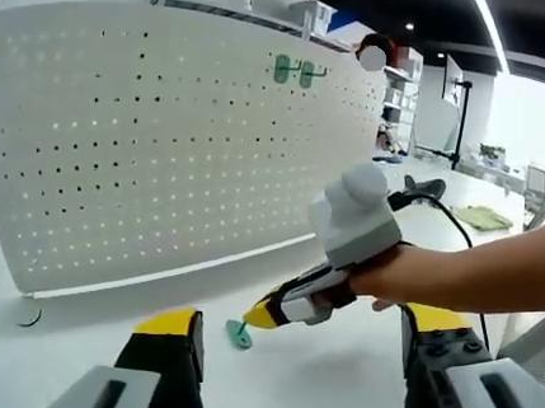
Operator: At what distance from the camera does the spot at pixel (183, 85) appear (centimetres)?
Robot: Close to 29.6 centimeters.
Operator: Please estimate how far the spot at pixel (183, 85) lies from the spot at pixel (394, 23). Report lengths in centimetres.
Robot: I get 468.7 centimeters.
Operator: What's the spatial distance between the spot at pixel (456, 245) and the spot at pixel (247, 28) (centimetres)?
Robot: 66.8 centimeters
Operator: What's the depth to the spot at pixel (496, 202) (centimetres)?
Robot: It's roughly 98.3 centimeters from the lens.
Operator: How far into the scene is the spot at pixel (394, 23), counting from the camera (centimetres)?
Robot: 337.9 centimeters or so.
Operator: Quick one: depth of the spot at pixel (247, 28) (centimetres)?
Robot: Maybe 30.7 centimeters.
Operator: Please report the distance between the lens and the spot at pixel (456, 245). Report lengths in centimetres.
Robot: Estimated at 56.4 centimeters.
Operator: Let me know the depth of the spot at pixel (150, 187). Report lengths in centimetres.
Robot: 32.4 centimeters, roughly.
